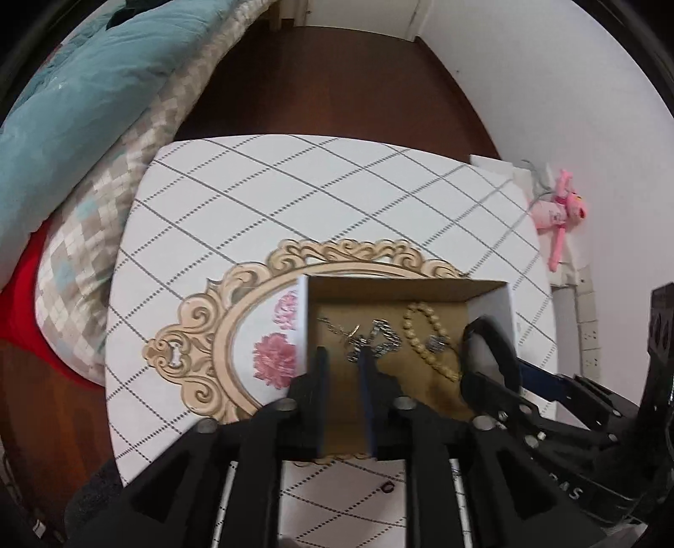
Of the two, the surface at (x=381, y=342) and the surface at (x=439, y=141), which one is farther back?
the surface at (x=439, y=141)
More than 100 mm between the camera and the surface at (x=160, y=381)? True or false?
true
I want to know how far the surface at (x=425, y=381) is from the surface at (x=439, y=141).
1072 mm
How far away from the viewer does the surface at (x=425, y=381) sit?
226 mm
